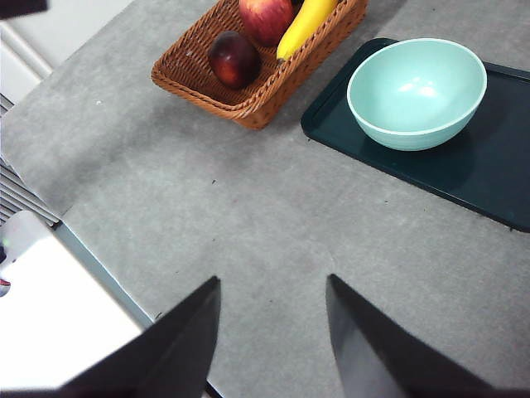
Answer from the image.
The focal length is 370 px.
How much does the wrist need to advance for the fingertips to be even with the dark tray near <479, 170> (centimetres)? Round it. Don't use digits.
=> twenty-two centimetres
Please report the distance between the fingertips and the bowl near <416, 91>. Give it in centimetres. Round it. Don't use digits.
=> thirty-five centimetres
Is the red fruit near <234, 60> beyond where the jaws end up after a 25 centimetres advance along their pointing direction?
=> yes
